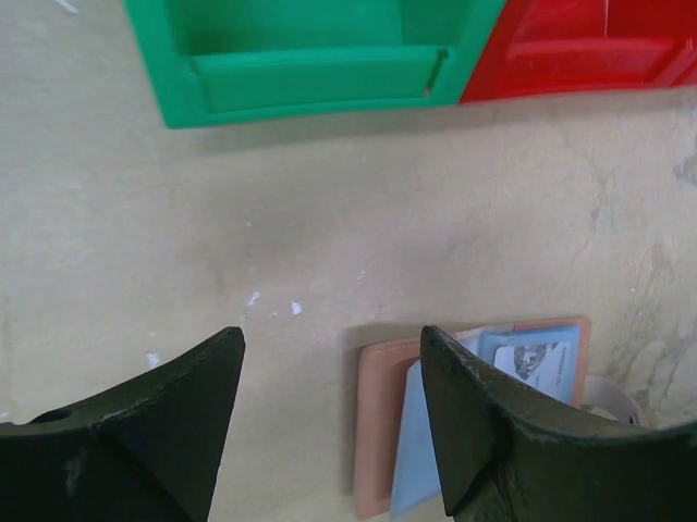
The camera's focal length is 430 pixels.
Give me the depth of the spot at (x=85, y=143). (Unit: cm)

17.1 centimetres

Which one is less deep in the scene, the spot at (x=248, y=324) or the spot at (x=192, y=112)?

The spot at (x=192, y=112)

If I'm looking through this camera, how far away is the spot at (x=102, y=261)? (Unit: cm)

18.2 centimetres

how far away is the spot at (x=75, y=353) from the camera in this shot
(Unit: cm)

18.7 centimetres

